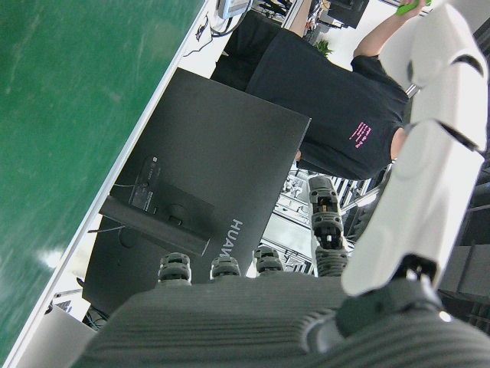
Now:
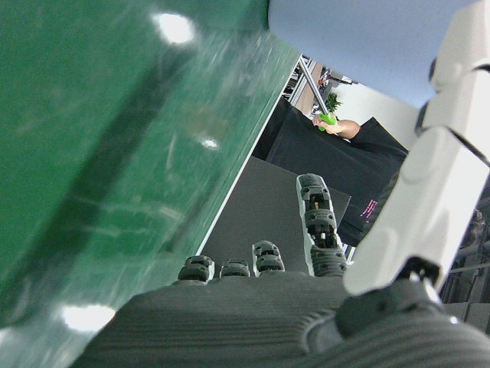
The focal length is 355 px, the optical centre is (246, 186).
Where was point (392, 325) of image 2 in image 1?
on the gripper
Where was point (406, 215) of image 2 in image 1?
on the gripper
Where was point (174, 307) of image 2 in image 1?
on the gripper
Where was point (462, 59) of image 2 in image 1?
moved
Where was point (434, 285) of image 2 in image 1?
on the gripper
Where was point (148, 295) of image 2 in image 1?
on the gripper
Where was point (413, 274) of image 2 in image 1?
on the gripper
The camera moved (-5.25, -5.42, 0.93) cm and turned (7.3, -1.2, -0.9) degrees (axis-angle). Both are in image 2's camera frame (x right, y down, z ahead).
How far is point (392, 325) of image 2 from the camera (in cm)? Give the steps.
Same point in image 1: it moves with the camera, so can't triangulate
Depth by eye ≈ 6.5 cm
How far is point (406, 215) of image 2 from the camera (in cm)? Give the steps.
Same point in image 1: it moves with the camera, so can't triangulate
Depth by eye ≈ 7.4 cm
